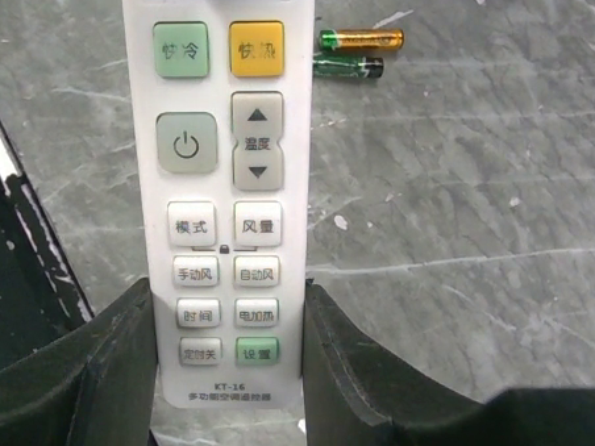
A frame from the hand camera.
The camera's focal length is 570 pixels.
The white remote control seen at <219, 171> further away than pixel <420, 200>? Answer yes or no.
no

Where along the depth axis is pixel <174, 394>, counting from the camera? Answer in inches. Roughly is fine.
about 6 in

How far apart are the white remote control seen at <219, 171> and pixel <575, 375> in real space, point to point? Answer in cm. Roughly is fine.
about 28 cm

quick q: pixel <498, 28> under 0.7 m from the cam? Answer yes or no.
yes

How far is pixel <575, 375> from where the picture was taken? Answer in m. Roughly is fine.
about 0.32 m

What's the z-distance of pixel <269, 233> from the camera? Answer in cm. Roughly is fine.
about 12 cm

